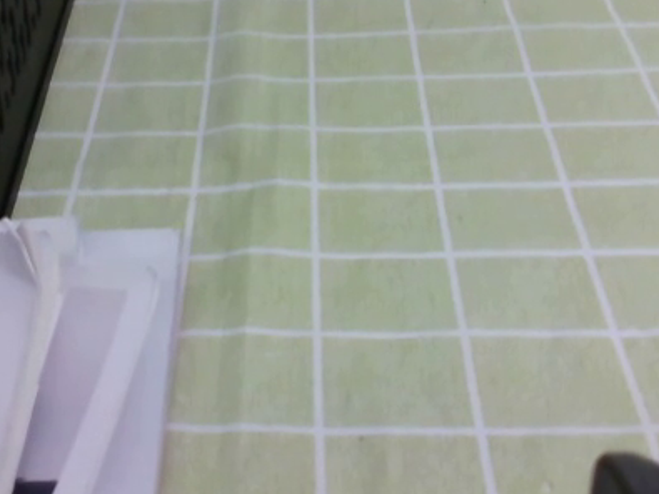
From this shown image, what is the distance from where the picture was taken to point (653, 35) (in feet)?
1.535

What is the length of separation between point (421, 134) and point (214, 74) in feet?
0.324

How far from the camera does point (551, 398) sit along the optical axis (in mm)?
311

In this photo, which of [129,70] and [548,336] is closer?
[548,336]

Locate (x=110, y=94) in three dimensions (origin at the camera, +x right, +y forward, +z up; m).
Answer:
(-0.095, 0.432, 0.067)

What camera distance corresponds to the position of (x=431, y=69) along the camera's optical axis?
1.462ft

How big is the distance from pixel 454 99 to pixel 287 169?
84mm

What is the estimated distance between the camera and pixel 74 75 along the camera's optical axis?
0.444m

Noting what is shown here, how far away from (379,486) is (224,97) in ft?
0.669

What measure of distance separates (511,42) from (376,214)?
13.7 centimetres

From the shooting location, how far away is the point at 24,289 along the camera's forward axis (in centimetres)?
26.4

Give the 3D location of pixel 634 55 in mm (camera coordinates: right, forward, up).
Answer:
(133, 456, 84)

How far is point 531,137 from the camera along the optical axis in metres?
0.410

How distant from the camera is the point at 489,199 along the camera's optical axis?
1.248 ft

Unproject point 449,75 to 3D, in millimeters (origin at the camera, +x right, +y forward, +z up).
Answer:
(52, 442, 74)

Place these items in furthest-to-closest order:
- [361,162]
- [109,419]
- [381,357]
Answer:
[361,162], [381,357], [109,419]

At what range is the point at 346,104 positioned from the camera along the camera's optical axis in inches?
16.74

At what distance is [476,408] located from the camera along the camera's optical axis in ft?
1.008

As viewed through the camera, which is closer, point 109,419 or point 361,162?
point 109,419

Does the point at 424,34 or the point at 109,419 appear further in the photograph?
the point at 424,34

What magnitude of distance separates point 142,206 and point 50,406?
4.97 inches

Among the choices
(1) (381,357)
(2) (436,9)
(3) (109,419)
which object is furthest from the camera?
(2) (436,9)

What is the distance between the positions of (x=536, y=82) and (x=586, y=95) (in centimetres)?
2.1
